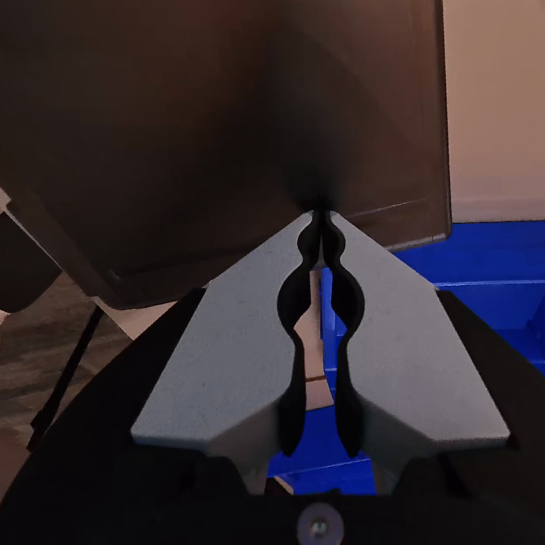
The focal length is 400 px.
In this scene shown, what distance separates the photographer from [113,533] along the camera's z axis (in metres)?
0.05

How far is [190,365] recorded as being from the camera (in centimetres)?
7.9

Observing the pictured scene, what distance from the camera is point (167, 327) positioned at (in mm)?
88

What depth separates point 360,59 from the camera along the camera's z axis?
114mm

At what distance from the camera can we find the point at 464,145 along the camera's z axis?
1.131ft

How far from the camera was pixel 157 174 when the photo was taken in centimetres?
14.6

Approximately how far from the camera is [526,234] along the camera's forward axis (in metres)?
0.38

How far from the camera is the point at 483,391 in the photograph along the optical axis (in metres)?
0.07
